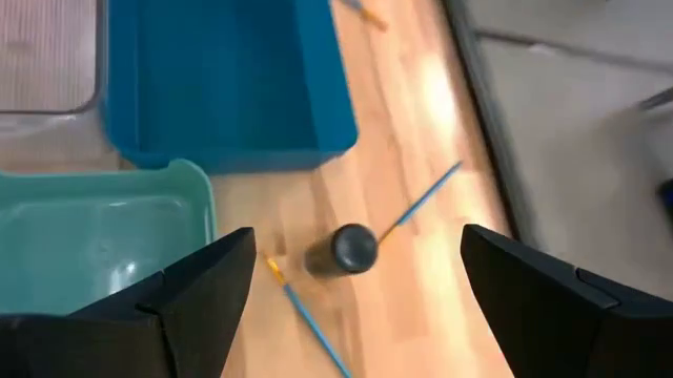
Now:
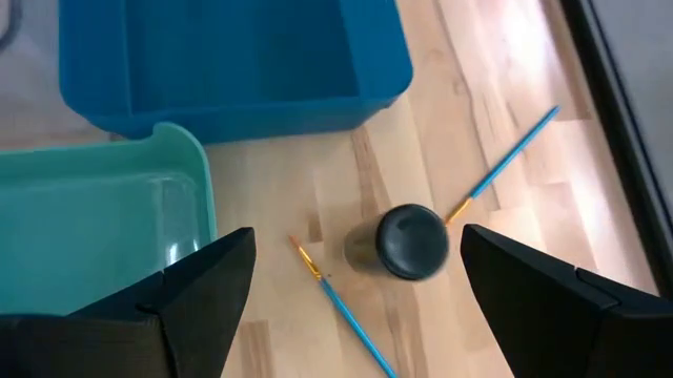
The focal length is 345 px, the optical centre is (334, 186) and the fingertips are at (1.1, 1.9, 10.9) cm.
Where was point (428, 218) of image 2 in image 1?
[368, 235]
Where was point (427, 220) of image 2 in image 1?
[367, 236]
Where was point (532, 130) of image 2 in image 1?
[443, 178]
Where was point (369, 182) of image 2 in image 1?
[323, 210]
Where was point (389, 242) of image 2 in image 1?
[340, 248]
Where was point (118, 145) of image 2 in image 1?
[138, 173]
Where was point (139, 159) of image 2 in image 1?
[149, 184]
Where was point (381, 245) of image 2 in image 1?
[335, 250]
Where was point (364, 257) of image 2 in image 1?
[319, 265]
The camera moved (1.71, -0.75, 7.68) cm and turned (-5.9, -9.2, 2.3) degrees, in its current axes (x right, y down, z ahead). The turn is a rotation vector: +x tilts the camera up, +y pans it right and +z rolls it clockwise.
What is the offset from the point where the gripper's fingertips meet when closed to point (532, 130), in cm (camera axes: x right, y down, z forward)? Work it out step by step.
In image 1: (443, 178)
Lens distortion: small, but there's too little parallax to triangulate reliably
Estimated depth ≈ 29.5 cm
Right of the camera ≈ 17.2 cm
Down from the camera ≈ -4.8 cm
From the fingertips = (right, down, depth) − fingertips = (17.2, -4.8, 29.5) − (1.1, 1.9, 10.9) = (16.1, -6.7, 18.6) cm
Would closing now pinch that exact spot? no
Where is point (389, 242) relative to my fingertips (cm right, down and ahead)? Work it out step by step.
In image 1: (340, 248)
Lens distortion: small
With the camera's turn undone = (340, 248) rotated by (5.9, 9.2, -2.3) degrees = (397, 211)
Shift in y = 211 − 242 = -31 px
Pixels from centre = 211 − 186 = 25 px
Depth = (focal length × move down − pixels from centre × move ahead) / shift = (345 × (-0.75) − 25 × 7.68) / (-31) = (-258.75 − 192) / (-31) = -450.75 / (-31) = 14.5 cm
Right of the camera = (x − centre x) × depth / focal length = (389 − 334) × 14.5 / 345 = 2.3 cm
Down from the camera = (y − centre y) × depth / focal length = (242 − 186) × 14.5 / 345 = 2.4 cm
From the fingertips = (right, down, depth) − fingertips = (2.3, 2.4, 14.5) − (1.1, 1.9, 10.9) = (1.2, 0.5, 3.6) cm
Would closing now pinch that exact spot? no
